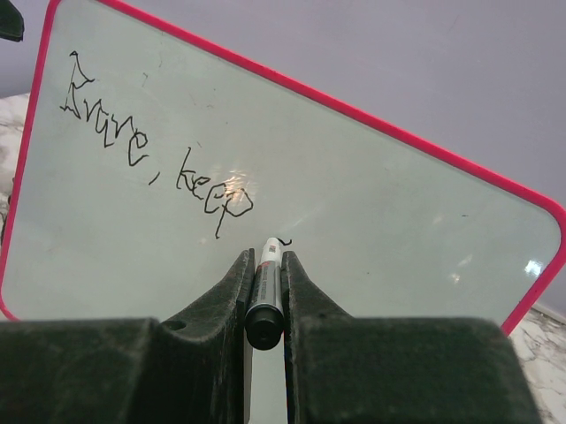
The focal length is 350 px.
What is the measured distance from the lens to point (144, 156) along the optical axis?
23.0cm

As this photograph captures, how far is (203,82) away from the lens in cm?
20.9

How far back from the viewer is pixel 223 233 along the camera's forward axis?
0.743ft

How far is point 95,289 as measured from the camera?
0.266 meters

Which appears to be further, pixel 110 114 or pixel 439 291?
pixel 110 114

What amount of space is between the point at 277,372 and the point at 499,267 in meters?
0.155

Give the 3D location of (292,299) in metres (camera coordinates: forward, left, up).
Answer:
(0.093, -0.002, -0.023)

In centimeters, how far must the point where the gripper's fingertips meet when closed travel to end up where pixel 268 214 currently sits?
6.9

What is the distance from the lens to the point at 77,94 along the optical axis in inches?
9.21

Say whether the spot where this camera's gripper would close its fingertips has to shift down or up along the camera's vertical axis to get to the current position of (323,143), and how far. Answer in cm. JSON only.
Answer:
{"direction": "up", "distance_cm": 6.0}

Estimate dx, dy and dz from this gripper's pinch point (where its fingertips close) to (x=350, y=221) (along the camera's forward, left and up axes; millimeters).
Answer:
(54, -44, 16)

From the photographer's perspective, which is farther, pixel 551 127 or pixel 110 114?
pixel 551 127

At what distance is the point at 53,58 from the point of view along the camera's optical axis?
0.764 feet

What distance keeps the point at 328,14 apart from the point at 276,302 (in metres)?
0.536

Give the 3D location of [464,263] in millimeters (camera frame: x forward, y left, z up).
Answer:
(191, -99, -27)

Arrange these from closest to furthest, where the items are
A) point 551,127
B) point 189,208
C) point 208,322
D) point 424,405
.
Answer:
point 424,405 → point 208,322 → point 189,208 → point 551,127

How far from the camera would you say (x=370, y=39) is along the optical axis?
0.510 m

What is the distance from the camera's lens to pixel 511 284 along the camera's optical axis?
18.7 cm

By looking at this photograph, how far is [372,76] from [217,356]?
0.546 meters

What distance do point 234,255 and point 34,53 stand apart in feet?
2.188

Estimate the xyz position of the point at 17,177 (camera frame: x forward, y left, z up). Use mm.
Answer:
(263, 206, 29)

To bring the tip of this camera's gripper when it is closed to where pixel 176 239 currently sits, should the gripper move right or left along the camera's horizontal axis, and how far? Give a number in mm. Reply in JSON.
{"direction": "left", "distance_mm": 69}

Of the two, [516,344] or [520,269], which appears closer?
[520,269]

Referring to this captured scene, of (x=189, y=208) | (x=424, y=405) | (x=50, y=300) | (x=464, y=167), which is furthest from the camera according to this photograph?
(x=50, y=300)

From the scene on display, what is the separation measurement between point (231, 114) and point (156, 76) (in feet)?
0.182

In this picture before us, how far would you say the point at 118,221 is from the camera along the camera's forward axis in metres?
0.246

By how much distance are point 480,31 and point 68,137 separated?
504 mm
